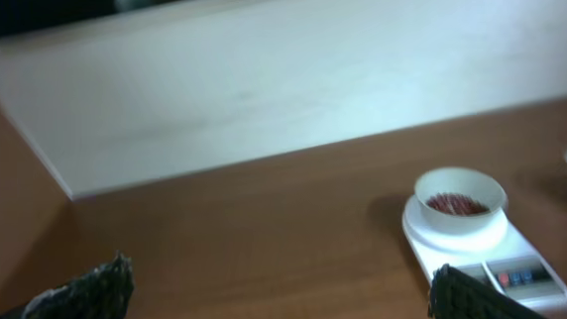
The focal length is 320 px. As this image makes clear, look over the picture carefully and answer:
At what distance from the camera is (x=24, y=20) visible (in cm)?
67.9

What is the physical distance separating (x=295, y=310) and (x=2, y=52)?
78.6 cm

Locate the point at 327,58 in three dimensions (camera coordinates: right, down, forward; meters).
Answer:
(0.101, -0.230, 0.742)

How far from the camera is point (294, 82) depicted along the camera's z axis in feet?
2.503

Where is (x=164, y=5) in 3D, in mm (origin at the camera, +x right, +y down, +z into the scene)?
(-247, -319, 673)

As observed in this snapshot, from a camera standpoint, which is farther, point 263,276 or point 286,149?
point 286,149

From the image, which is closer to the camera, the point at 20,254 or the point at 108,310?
the point at 108,310

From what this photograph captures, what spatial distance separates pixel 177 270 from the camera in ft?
1.833

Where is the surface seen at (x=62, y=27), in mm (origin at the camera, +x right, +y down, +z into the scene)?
(-463, -278, 681)

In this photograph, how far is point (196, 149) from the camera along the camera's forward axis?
32.49 inches

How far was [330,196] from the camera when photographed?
660 mm

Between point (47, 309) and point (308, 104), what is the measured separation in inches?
29.68

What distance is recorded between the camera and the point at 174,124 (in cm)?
78.8

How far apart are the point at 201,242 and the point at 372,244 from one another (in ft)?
1.029

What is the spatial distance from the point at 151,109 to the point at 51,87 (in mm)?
216

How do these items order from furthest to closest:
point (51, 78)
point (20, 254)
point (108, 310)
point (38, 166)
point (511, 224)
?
point (38, 166)
point (51, 78)
point (20, 254)
point (511, 224)
point (108, 310)

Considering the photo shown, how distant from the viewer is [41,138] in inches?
30.62

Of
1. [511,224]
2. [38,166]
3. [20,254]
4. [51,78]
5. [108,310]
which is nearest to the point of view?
[108,310]

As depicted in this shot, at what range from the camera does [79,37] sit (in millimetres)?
681

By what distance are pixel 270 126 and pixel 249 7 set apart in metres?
0.272

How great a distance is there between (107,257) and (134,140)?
0.299 metres

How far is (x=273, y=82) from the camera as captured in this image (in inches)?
29.88
